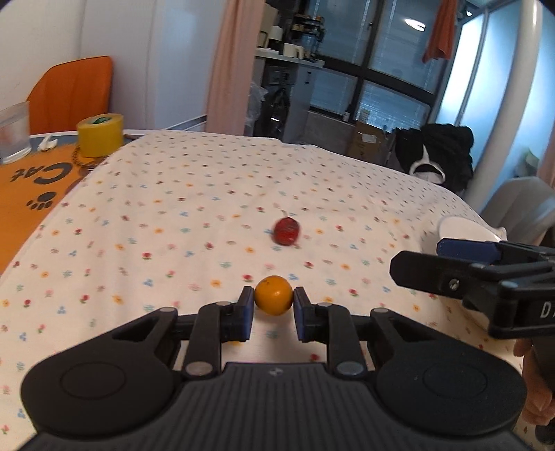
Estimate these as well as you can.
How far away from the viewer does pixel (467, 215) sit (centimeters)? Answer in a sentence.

In this image, the depth of pixel (467, 215) is roughly 40.2cm.

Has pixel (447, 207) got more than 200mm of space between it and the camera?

yes

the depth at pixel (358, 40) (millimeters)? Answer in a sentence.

Relative to the camera, pixel (358, 40) sits at a depth of 2015mm.

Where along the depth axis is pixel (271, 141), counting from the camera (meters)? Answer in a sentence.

The depth of pixel (271, 141) is 0.448m.

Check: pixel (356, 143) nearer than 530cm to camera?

yes

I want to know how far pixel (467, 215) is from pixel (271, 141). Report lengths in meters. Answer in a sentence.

Pixel (271, 141) lies at a distance from pixel (467, 215) of about 0.409m.

